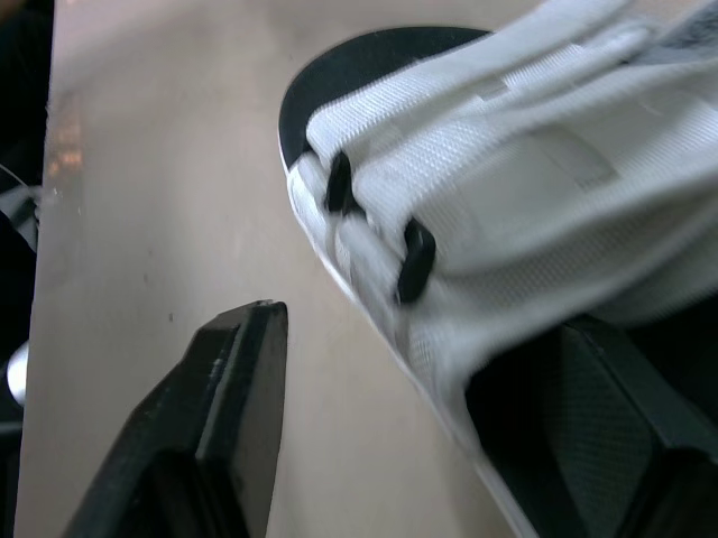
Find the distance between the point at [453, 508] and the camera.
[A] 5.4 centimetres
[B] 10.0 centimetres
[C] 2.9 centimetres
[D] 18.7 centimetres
B
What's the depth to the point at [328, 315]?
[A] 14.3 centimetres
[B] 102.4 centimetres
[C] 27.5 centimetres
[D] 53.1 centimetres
A
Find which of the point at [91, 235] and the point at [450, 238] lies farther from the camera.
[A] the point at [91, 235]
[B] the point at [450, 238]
A
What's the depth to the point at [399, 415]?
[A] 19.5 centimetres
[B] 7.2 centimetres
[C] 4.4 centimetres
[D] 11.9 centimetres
D
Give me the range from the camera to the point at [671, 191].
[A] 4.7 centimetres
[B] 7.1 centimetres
B
